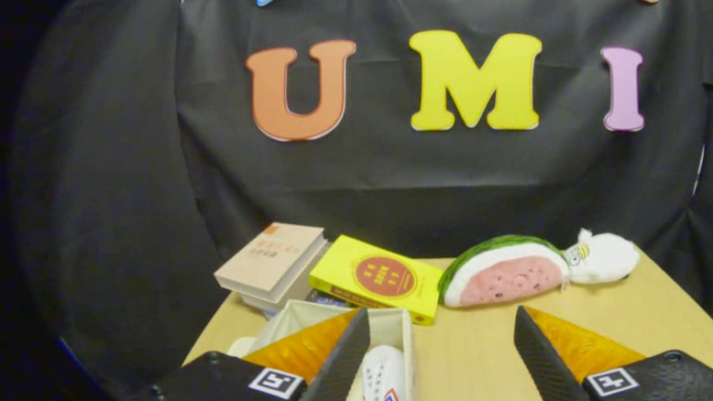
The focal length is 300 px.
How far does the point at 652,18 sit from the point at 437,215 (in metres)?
1.09

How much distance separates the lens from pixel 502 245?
542mm

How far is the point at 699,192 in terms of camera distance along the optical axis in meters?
0.51

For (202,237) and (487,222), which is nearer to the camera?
(487,222)

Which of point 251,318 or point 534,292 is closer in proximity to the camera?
point 534,292

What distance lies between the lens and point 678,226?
2.018 ft

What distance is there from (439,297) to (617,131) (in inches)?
29.60

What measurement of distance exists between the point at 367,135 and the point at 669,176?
1.05m

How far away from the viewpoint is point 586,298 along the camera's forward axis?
46.9 cm

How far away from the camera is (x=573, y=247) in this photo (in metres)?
0.56

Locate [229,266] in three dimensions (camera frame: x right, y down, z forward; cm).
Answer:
(-30.4, 17.1, 62.1)

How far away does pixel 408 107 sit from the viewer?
727 millimetres

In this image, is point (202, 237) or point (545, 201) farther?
point (202, 237)

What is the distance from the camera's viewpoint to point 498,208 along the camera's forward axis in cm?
76.6

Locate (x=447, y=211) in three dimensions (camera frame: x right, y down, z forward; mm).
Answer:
(254, 35, 801)

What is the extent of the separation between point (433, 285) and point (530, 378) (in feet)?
1.01

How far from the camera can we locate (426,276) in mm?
614
